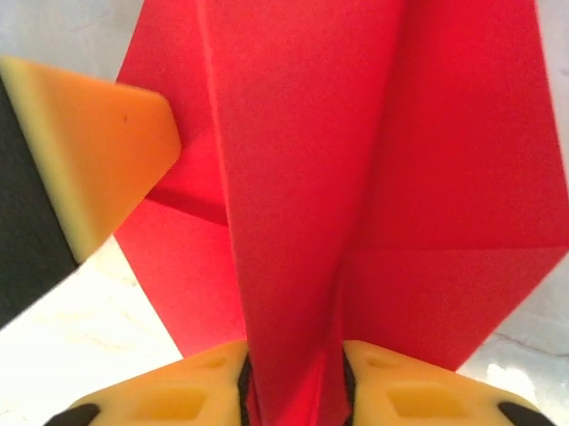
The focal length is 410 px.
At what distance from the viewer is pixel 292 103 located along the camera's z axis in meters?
0.075

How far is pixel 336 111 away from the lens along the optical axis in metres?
0.081

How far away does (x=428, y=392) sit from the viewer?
70 millimetres

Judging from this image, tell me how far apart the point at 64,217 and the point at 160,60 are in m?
0.058

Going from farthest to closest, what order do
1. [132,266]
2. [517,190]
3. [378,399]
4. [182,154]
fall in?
[132,266], [182,154], [517,190], [378,399]

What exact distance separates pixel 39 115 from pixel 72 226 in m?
0.019

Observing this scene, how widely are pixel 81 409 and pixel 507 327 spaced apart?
0.091 meters

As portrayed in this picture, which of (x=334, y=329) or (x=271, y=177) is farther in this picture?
(x=334, y=329)

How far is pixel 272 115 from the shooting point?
74mm

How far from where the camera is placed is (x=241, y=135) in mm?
72

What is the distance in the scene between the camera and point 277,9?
69mm

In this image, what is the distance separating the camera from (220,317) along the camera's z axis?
0.387 ft

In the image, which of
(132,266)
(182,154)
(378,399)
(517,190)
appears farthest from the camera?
(132,266)

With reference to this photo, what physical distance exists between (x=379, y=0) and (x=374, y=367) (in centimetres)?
7.1

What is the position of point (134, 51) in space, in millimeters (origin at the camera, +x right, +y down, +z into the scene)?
(-42, -46, 114)

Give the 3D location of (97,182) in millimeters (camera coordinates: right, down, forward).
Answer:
(-34, -6, 74)

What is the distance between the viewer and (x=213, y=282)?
0.116 m

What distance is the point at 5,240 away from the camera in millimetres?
66

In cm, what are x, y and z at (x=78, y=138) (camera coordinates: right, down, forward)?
(-3.6, -1.3, 7.1)

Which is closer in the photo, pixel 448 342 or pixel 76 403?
pixel 76 403

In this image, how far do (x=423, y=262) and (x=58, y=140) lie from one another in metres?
0.078

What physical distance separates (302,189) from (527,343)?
66 mm

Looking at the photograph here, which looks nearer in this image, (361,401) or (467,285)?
(361,401)
